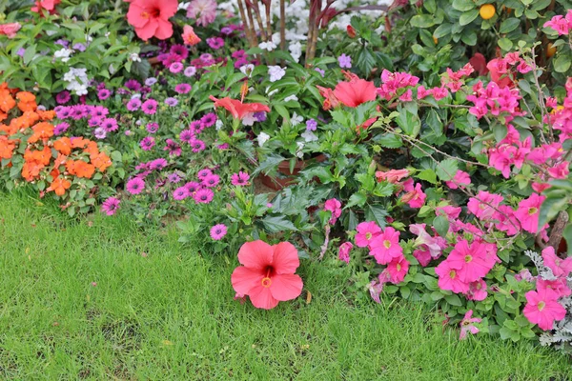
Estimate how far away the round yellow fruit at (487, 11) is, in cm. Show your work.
Opposite edges: (479, 12), (495, 12)
Actual size ≈ 7.1 cm
Apparent size = 495 - 479 = 16 px
Focal length ≈ 610 px
Distance = focal length * actual size / apparent size = 610 * 7.1 / 16 = 270.7 cm
